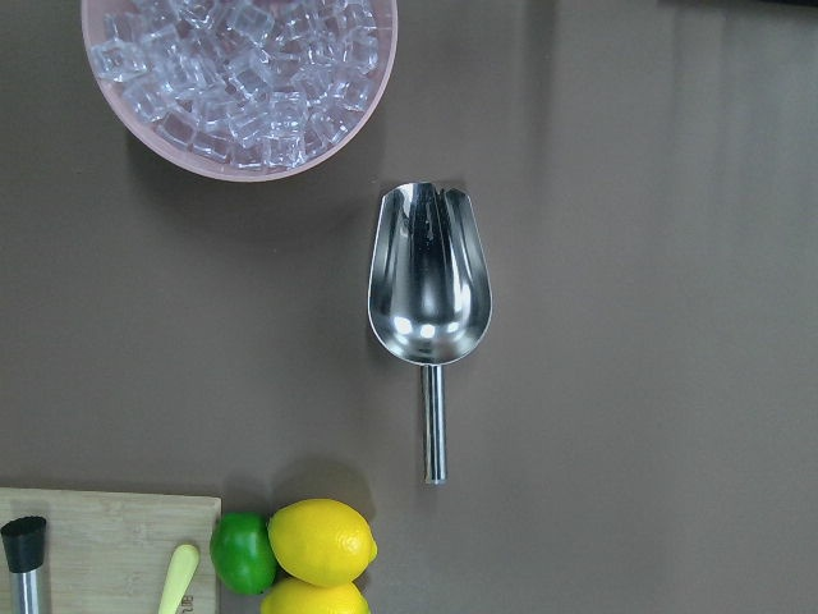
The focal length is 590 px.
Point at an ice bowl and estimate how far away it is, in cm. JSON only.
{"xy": [243, 90], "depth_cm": 41.3}
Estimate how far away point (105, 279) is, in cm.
48.5
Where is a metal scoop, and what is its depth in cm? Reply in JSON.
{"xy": [430, 293], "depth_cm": 46.7}
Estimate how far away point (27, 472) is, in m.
0.504
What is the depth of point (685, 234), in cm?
50.1
